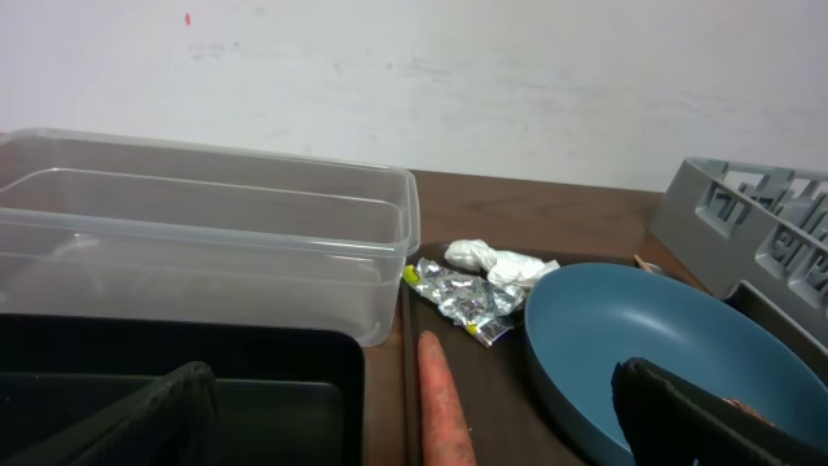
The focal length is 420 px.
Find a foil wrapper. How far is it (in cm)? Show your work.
Location: (475, 302)
Edge pixels: (425, 258), (512, 324)
Size in the image = √((512 - 425)² + (324 - 258)²) = 109 px
Actual size ≈ 9.5 cm
Depth = focal length · actual size / size in the image = 420 · 9.5 / 109 = 36.6 cm
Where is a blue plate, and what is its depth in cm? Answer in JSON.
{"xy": [611, 312], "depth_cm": 36.5}
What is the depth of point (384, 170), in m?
0.360
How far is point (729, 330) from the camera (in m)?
0.333
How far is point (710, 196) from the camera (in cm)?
47.0
